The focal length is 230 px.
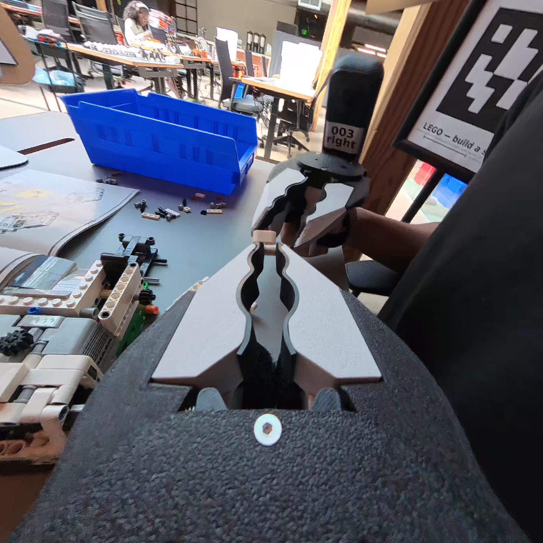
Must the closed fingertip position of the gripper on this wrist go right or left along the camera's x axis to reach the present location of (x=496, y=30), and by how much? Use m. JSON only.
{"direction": "right", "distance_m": 0.387}

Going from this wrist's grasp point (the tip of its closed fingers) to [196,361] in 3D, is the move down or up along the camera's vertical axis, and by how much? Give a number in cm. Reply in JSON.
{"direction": "down", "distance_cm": 4.1}

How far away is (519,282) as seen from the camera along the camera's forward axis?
0.565ft

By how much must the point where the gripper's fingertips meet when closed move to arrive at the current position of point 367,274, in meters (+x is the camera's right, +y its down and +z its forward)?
(0.177, 0.019, 0.267)

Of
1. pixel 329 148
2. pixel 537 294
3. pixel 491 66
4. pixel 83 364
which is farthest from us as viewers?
pixel 491 66

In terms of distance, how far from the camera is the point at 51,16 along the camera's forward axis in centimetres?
317.8

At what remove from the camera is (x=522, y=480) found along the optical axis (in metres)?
0.158

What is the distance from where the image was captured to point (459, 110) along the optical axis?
461mm

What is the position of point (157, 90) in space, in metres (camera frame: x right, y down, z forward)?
(-1.664, -2.646, 3.322)

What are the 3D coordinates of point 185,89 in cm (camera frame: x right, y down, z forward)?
(-156.8, -330.9, 413.5)

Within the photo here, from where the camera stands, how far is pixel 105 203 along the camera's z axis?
0.340 metres

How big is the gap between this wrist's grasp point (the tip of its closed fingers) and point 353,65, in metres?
0.175

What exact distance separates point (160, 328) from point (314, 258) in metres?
0.291

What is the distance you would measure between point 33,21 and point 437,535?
20.226 feet

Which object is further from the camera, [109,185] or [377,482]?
[109,185]

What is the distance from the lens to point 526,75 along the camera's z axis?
0.386m

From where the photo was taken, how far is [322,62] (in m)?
4.009

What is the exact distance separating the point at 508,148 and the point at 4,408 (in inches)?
15.42

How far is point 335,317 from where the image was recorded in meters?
0.084

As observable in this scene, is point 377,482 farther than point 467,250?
No

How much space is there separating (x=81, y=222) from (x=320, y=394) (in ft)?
1.171

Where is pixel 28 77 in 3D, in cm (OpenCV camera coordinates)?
(-36.7, -29.4, 34.4)

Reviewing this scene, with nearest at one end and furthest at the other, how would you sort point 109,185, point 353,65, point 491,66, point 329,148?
point 353,65, point 329,148, point 109,185, point 491,66

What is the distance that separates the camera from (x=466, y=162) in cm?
48.0

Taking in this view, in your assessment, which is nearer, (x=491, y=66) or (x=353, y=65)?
(x=353, y=65)

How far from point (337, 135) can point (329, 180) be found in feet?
0.170

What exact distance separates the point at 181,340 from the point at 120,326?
0.126 meters
